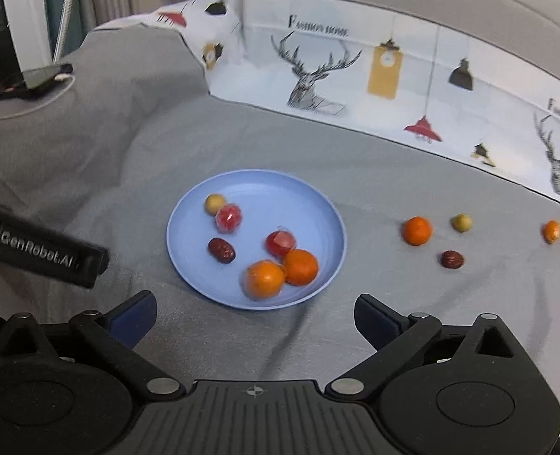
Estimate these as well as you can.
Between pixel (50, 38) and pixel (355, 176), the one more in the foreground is pixel (355, 176).
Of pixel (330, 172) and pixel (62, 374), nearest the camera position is pixel (62, 374).
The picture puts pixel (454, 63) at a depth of 51 cm.
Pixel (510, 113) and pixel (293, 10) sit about 51 cm from each other.
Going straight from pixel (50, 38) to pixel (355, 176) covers 99 cm.
